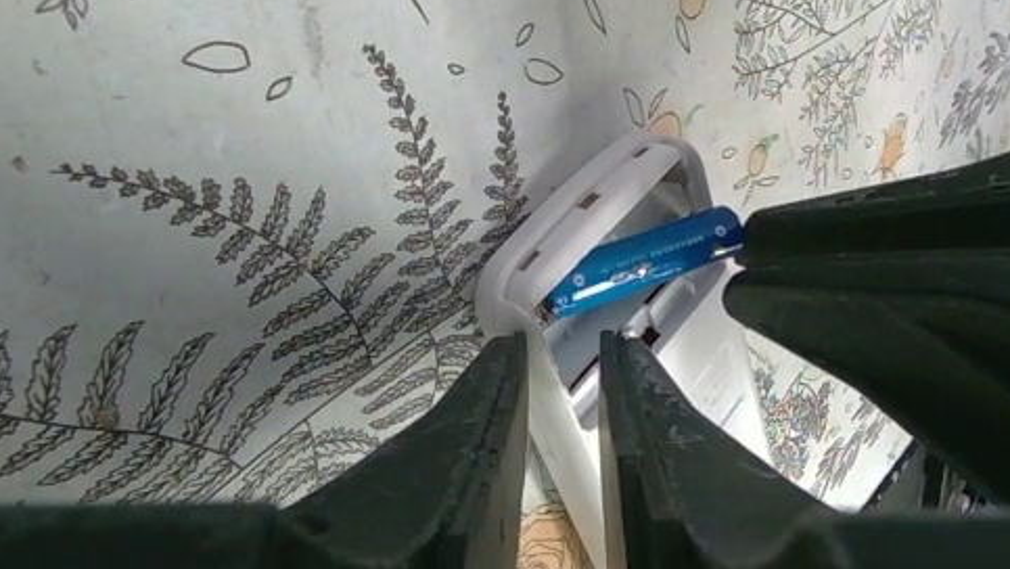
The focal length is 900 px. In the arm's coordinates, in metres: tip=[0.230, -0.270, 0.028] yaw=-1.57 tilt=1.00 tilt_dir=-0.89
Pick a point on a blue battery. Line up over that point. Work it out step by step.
Blue battery: pixel (645, 262)
Spot straight below the gripper: (550, 349)
Offset right in the image ≈ 0.022 m
Offset up in the image ≈ 0.011 m
Image right, in the arm's axes = (cos(yaw), sin(yaw)) = (cos(-1.57), sin(-1.57)) = (0.001, -1.000)
Image up, in the arm's axes = (-sin(yaw), cos(yaw)) = (1.000, 0.001)
Move = offset right · image right + offset up · image up = 0.022 · (0.001, -1.000) + 0.011 · (1.000, 0.001) = (0.011, -0.022) m
New position = tip + move = (0.230, -0.270) + (0.011, -0.022) = (0.241, -0.292) m
Length of the move = √(0.011² + (-0.022)²) = 0.025 m
Lined up already (within 0.02 m)? 0.025 ≥ 0.02, so no
